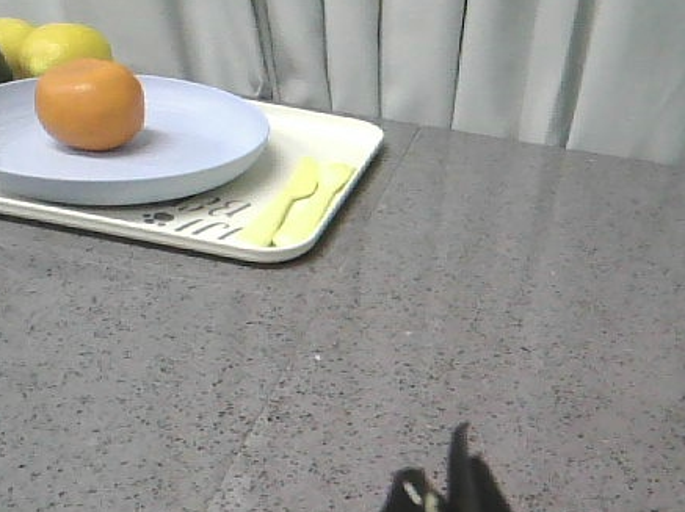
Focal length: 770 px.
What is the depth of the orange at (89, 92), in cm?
54.2
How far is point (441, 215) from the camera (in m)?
0.58
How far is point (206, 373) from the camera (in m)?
0.39
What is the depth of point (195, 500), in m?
0.32
